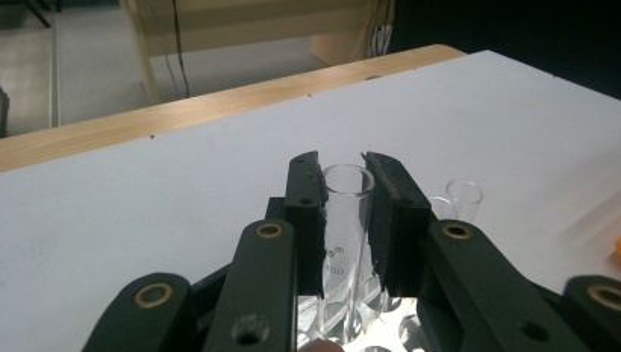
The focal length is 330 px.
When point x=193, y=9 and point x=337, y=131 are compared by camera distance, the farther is point x=193, y=9.
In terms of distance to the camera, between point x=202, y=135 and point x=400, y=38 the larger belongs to point x=400, y=38.
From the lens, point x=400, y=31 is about 4.7 feet away.
